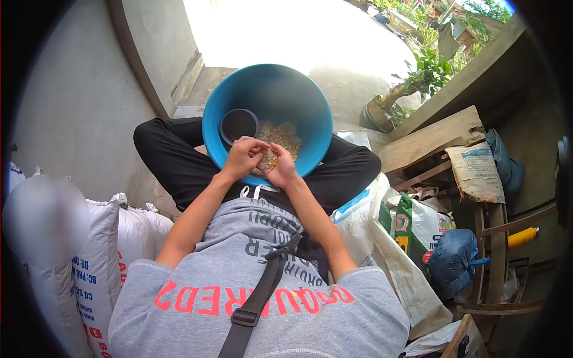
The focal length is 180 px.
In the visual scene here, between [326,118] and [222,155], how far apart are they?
12.92 inches

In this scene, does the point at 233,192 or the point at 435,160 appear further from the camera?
the point at 435,160

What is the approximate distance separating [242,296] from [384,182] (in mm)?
977

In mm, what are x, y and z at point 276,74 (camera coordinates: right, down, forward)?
(-39, -312, 462)

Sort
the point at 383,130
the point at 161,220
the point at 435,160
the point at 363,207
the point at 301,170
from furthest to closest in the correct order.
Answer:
the point at 383,130 → the point at 435,160 → the point at 363,207 → the point at 161,220 → the point at 301,170

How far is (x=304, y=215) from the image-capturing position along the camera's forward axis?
18.43 inches

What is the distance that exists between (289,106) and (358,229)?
2.004 ft

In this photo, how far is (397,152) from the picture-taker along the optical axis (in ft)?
3.70

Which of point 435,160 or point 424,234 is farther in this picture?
point 435,160

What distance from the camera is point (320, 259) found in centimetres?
42.2

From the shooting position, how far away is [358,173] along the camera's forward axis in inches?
22.62

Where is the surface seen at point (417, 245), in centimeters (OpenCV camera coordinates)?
(50.3, 24.8, 56.3)

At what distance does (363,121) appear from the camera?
1.59m

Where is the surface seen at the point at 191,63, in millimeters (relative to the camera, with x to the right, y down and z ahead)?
(-905, -1093, 1228)

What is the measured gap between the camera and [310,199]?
1.562 ft

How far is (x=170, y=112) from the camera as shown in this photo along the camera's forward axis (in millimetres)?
1049

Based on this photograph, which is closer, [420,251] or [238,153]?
[238,153]

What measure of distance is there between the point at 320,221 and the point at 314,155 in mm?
201

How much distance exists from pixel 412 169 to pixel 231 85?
62.06 inches

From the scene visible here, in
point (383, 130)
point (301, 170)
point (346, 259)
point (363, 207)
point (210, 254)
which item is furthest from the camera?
point (383, 130)

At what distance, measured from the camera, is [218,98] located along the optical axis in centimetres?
46.3

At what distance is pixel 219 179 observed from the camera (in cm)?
43.2

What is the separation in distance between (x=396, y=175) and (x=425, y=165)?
1.056ft
